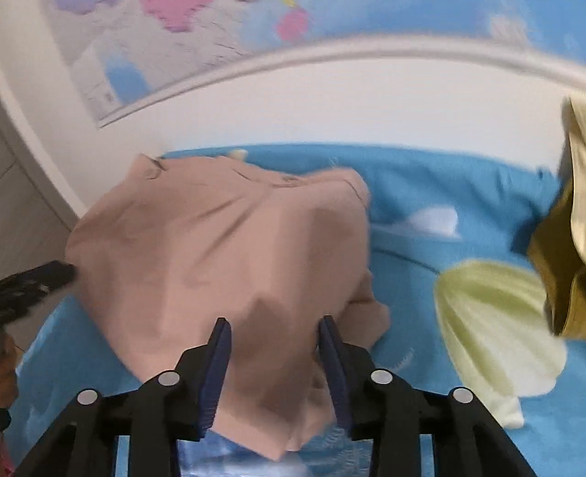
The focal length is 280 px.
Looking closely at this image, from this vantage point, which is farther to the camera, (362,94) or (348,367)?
(362,94)

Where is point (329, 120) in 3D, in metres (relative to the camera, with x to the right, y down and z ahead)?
(0.040, -0.123, 0.275)

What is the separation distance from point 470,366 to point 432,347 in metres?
0.032

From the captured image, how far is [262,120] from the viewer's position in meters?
0.312

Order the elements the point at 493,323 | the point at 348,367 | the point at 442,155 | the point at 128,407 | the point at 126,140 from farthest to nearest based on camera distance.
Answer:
the point at 126,140, the point at 442,155, the point at 493,323, the point at 348,367, the point at 128,407

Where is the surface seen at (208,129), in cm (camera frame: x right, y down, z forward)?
(-11.4, -15.2, 36.0)

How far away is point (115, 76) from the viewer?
336 mm

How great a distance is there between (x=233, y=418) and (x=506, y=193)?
279 millimetres

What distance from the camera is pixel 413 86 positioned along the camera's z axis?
204 millimetres

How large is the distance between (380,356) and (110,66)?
0.523m

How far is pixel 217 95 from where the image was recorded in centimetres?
30.7

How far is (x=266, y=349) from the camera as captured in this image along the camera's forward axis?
137 mm

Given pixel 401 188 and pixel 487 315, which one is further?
pixel 401 188

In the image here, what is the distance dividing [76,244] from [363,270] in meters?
0.322

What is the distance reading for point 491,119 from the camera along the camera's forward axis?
7.23 inches

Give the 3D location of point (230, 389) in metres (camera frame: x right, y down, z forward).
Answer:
(-0.032, 0.078, 0.129)

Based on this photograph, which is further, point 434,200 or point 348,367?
point 434,200

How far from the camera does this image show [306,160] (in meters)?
0.301

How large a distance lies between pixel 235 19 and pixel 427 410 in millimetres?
320

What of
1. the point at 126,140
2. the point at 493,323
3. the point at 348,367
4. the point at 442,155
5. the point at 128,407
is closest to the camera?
the point at 128,407

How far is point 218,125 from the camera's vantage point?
1.142 ft

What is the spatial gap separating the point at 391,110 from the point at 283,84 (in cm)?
11.2

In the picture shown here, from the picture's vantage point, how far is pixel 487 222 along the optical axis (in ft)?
0.753
